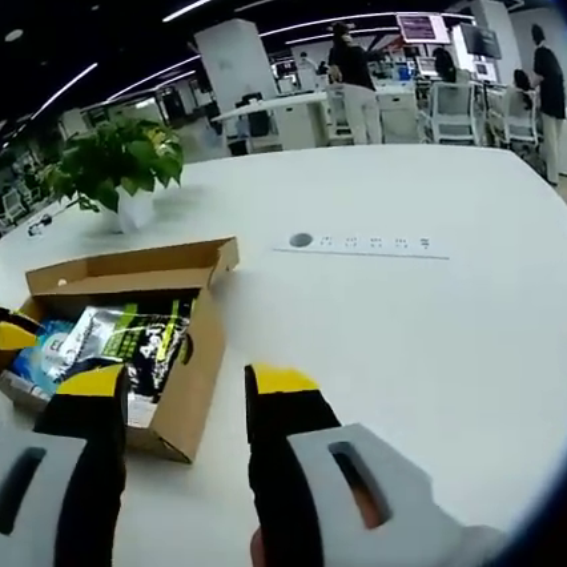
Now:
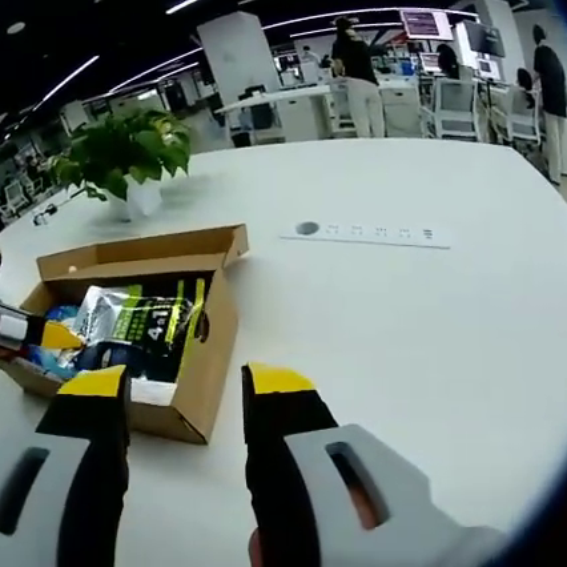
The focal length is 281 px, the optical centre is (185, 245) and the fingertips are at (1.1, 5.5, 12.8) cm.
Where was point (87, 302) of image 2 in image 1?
[82, 318]
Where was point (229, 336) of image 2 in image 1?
[215, 356]
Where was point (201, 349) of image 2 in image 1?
[184, 371]
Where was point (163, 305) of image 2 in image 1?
[156, 323]
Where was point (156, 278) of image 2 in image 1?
[143, 295]
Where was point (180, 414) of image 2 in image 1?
[160, 436]
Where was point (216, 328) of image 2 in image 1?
[200, 349]
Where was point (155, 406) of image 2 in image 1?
[135, 428]
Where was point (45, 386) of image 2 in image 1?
[33, 401]
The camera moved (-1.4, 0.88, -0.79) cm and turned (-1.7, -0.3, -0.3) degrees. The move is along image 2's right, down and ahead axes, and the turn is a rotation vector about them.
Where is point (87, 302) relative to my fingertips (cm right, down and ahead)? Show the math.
In image 1: (82, 318)
Lens distortion: too large to triangulate
Depth ≈ 33.1 cm
Right of the camera ≈ -12.3 cm
Down from the camera ≈ 7.2 cm
From the fingertips = (right, down, depth) - fingertips = (-12.3, 7.2, 33.1) - (1.1, 5.5, 12.8) = (-13.4, 1.7, 20.3) cm
Between the fingers? no
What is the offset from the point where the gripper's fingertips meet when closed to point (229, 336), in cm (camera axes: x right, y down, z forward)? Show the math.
In image 1: (215, 356)
Lens distortion: small
Corrected for the turn = (215, 356) rotated by (1.7, 0.3, 0.3) degrees = (216, 347)
Parallax in x = 216 - 229 = -13 px
Pixels from centre = 216 - 185 = 31 px
Depth = (focal length × move right - pixels from centre × move ahead) / parallax = (281 × (-1.4) - 31 × (-0.79)) / (-13) = (-393.4 - (-24.49)) / (-13) = -368.91 / (-13) = 28.4 cm
Right of the camera ≈ 4.7 cm
Down from the camera ≈ 9.6 cm
From the fingertips = (right, down, depth) - fingertips = (4.7, 9.6, 28.4) - (1.1, 5.5, 12.8) = (3.6, 4.1, 15.6) cm
Between the fingers? no
